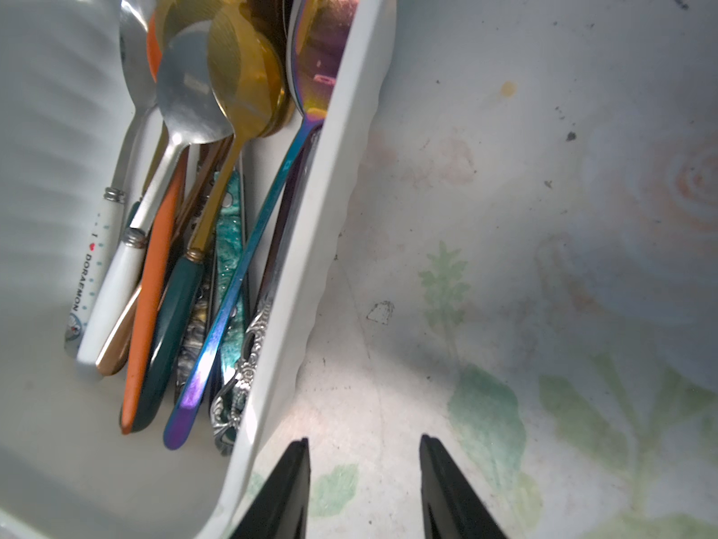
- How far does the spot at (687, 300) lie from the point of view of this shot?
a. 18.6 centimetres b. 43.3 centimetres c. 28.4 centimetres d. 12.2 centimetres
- d.
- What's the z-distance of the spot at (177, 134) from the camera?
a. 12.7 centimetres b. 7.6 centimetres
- a.
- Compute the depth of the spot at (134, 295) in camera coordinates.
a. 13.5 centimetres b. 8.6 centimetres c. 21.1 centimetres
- a.
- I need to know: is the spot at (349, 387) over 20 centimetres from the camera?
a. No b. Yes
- a.
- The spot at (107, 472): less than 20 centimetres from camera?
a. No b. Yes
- b.
